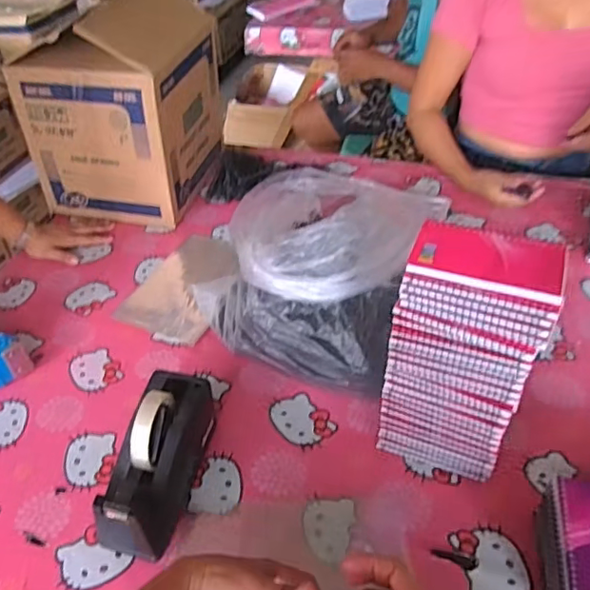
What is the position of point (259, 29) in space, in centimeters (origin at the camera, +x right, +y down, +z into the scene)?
(-14.5, -102.0, 223.7)

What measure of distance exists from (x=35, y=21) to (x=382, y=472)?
259.6 centimetres

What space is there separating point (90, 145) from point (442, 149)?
0.706 meters

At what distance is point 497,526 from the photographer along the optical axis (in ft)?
2.135

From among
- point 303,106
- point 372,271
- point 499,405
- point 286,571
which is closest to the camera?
point 286,571

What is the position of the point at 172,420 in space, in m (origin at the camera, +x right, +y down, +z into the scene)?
(-0.143, 0.146, 0.638)

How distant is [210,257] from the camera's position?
1320 millimetres

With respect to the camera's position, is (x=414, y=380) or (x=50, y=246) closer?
(x=414, y=380)

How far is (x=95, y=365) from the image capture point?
0.829 metres

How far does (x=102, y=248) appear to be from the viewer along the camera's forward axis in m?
1.068

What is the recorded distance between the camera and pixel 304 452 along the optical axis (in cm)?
71.4

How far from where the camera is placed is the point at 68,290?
38.44 inches

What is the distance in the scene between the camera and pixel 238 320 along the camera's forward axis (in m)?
0.818

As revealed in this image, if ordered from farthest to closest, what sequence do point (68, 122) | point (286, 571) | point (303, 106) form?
point (303, 106) → point (68, 122) → point (286, 571)

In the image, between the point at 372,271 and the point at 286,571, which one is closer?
the point at 286,571

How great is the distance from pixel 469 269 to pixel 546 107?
0.823 metres

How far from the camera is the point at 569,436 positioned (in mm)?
745

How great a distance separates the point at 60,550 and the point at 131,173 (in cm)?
68.9

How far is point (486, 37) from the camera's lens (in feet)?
3.815

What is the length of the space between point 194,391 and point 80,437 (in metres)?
0.191

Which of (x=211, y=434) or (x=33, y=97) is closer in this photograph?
(x=211, y=434)

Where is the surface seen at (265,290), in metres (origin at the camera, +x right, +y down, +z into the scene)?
(-0.040, -0.005, 0.750)

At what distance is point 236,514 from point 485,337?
13.64 inches
